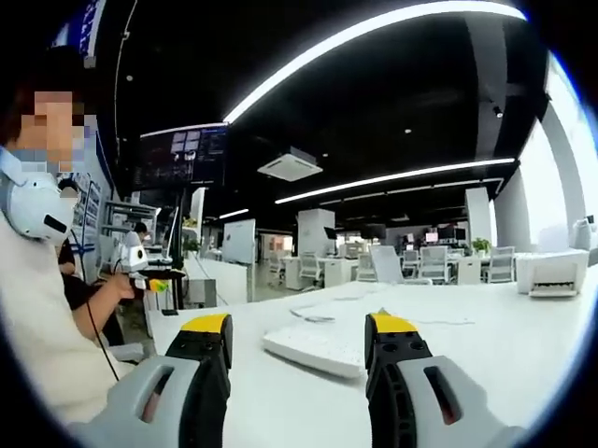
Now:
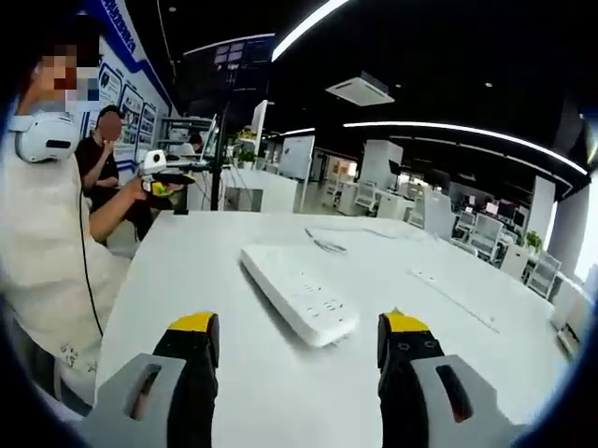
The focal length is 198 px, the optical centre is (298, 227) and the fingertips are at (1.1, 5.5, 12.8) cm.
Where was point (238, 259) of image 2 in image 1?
[262, 347]
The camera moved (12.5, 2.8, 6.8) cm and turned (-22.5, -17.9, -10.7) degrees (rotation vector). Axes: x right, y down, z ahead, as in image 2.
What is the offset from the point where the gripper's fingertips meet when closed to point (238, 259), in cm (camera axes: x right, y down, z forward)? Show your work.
In image 1: (262, 347)
Lens distortion: too large to triangulate
Depth: about 35.1 cm
Right of the camera: about -11.0 cm
Down from the camera: about 5.9 cm
From the fingertips = (right, down, depth) - fingertips = (-11.0, 5.9, 35.1) - (1.1, 5.5, 12.8) = (-12.1, 0.4, 22.3) cm
Between the fingers? no
